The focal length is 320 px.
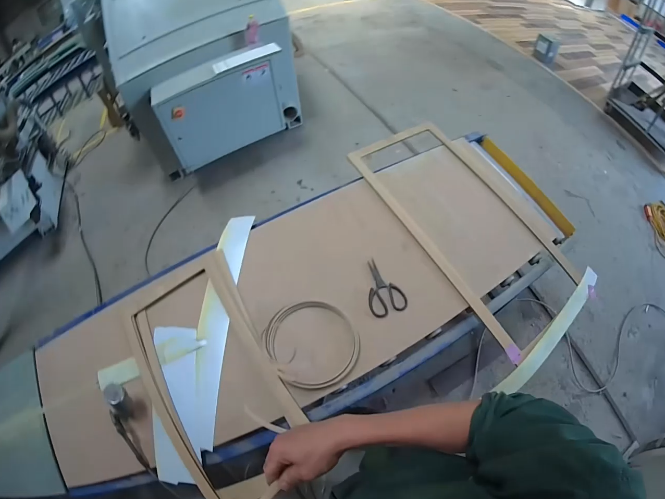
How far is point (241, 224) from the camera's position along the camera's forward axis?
1121mm

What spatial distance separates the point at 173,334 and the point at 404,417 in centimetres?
83.0

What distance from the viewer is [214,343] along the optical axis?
909 millimetres

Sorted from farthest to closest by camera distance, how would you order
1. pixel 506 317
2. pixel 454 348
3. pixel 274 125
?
pixel 274 125 > pixel 506 317 > pixel 454 348

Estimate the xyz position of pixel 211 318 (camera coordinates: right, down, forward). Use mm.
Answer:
(-383, 218, 945)

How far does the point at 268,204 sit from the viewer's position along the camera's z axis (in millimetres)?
1893

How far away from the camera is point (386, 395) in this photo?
1342 mm

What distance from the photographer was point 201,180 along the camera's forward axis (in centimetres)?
206.5

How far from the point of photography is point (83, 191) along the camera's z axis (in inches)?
83.04

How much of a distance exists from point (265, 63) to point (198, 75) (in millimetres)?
378

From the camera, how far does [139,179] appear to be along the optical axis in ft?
6.834

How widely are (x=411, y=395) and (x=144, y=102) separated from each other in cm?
209.2

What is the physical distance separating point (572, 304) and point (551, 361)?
661 mm

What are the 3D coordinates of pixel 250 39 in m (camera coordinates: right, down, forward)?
(-0.486, -1.142, 1.451)

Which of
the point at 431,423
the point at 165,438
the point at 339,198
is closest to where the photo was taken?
the point at 431,423

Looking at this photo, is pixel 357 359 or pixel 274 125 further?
pixel 274 125

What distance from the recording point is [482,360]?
1368 mm

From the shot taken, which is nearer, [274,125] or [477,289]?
[477,289]

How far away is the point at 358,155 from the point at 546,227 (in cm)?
81.6

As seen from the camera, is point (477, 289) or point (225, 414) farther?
point (477, 289)

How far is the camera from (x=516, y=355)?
0.817 metres

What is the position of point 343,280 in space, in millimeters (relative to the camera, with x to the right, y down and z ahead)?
(34, 96, 984)

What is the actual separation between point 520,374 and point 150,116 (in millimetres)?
2196
